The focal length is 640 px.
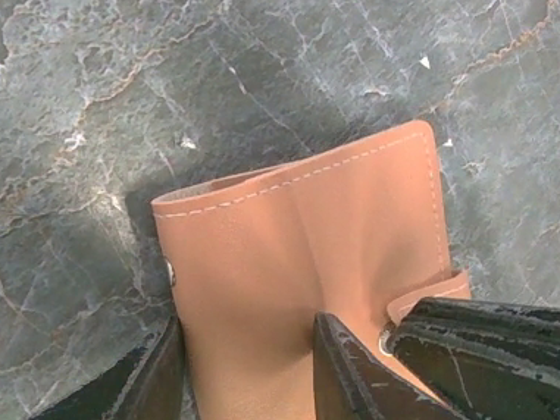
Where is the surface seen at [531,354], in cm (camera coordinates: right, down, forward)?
(4.9, 2.9, 12.5)

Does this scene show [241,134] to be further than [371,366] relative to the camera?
Yes

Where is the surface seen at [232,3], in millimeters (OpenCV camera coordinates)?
(-11, -48, 150)

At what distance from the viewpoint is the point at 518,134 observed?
19.8cm

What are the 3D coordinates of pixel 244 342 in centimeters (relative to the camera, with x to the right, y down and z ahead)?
(-0.8, 3.0, 14.1)

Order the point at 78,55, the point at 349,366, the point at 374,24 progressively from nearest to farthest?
the point at 349,366
the point at 78,55
the point at 374,24

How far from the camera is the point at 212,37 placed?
0.148 meters

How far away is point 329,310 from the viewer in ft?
0.495

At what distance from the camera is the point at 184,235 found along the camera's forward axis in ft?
0.439

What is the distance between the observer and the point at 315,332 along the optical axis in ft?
0.460

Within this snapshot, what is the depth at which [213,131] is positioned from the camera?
0.494ft

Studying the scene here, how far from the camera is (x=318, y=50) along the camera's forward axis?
162 mm

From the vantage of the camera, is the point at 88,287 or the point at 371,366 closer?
the point at 371,366

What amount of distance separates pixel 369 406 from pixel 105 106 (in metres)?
0.086

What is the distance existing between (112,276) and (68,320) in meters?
0.014

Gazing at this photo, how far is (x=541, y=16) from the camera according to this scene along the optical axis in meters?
0.197

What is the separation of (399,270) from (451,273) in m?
0.021

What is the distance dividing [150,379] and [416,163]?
90 millimetres

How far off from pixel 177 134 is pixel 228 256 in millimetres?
32

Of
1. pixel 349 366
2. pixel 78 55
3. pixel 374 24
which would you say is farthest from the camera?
pixel 374 24

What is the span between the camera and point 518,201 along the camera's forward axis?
0.201m
